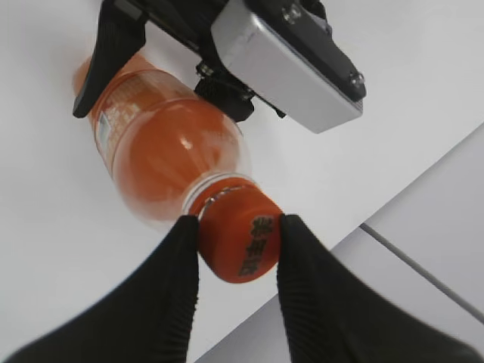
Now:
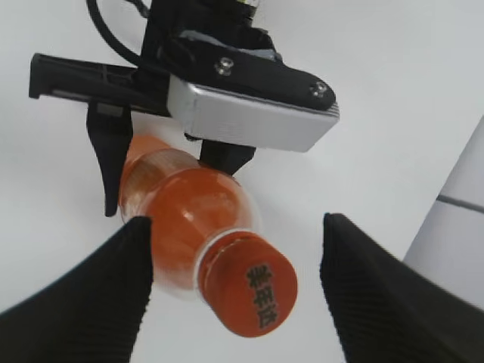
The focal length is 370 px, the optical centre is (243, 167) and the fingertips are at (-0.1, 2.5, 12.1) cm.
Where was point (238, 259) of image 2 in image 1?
[247, 203]
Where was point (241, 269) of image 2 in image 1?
[249, 214]
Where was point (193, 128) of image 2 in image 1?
[233, 62]
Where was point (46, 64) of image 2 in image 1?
out of view
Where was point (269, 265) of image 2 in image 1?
[273, 220]
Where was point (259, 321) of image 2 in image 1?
[240, 269]
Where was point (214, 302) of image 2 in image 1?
[207, 237]
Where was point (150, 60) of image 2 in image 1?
out of view
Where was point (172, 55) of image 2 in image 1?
out of view
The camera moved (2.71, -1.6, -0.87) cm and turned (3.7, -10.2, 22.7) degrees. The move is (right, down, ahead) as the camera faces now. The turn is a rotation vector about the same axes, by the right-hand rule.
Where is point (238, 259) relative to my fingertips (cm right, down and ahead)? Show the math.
Match in image 1: (247, 203)
Lens distortion: small
Corrected for the turn = (247, 203) rotated by (-3.7, 10.2, -22.7) degrees = (331, 210)
Parallax in x = 331 − 238 = 93 px
Pixels from centre = 331 − 243 = 88 px
Depth = (focal length × move right − pixels from centre × move ahead) / parallax = (370 × 2.71 − 88 × (-0.87)) / 93 = (1002.7 − (-76.56)) / 93 = 1079.26 / 93 = 11.6 cm
Right of the camera = (x − centre x) × depth / focal length = (238 − 243) × 11.6 / 370 = -0.2 cm
Down from the camera = (y − centre y) × depth / focal length = (259 − 167) × 11.6 / 370 = 2.9 cm
Offset = (right, down, depth) − fingertips = (-0.2, 2.9, 11.6) − (-0.1, 2.5, 12.1) = (-0.1, 0.4, -0.5) cm
Between the fingers? yes
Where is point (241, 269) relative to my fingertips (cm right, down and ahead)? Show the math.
Match in image 1: (249, 214)
Lens distortion: small
Corrected for the turn = (249, 214) rotated by (-3.7, 10.2, -22.7) degrees = (338, 220)
Parallax in x = 338 − 241 = 97 px
Pixels from centre = 338 − 243 = 95 px
Depth = (focal length × move right − pixels from centre × move ahead) / parallax = (370 × 2.71 − 95 × (-0.87)) / 97 = (1002.7 − (-82.65)) / 97 = 1085.35 / 97 = 11.2 cm
Right of the camera = (x − centre x) × depth / focal length = (241 − 243) × 11.2 / 370 = -0.1 cm
Down from the camera = (y − centre y) × depth / focal length = (269 − 167) × 11.2 / 370 = 3.1 cm
Offset = (right, down, depth) − fingertips = (-0.1, 3.1, 11.2) − (-0.1, 2.5, 12.1) = (0.0, 0.6, -0.9) cm
Between the fingers? yes
